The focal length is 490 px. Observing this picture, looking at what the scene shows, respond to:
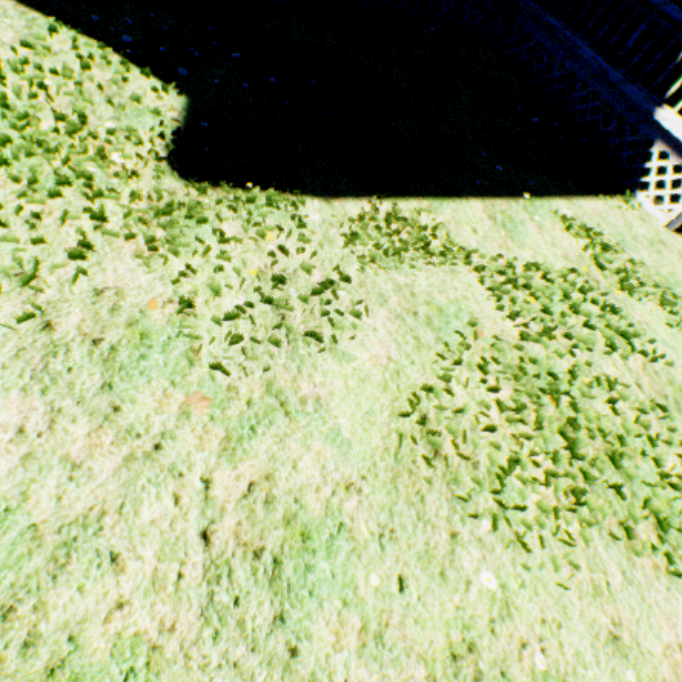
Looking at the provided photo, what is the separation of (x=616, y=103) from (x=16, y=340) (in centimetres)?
911

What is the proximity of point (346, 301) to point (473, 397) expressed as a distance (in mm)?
1224

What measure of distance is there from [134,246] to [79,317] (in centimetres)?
71

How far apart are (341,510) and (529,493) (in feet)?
4.57

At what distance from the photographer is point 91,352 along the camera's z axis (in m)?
2.77

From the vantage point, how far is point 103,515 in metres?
2.35

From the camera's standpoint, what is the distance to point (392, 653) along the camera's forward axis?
2.61 m

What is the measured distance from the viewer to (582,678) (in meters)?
2.96

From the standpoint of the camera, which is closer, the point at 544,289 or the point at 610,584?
the point at 610,584

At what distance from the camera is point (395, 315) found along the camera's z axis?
412cm

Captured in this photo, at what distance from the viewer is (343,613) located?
8.53 ft

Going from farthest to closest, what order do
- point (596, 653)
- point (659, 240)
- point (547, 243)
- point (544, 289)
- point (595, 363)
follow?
point (659, 240) → point (547, 243) → point (544, 289) → point (595, 363) → point (596, 653)

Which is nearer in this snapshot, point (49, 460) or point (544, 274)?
point (49, 460)

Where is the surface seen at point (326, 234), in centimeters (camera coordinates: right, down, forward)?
(-15, -100, 453)

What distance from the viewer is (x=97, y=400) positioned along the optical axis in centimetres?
264

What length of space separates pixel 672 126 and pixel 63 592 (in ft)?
29.5

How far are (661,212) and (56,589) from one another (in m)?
9.21

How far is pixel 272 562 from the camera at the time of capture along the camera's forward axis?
8.43 ft

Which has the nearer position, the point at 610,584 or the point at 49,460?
the point at 49,460

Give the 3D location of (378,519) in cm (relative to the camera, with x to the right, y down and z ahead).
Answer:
(20, 103, 294)

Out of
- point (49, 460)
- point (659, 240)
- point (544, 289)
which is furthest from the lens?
point (659, 240)

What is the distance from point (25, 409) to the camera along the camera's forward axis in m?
2.46

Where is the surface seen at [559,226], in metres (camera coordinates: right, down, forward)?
(2.77, -1.49, 6.55)
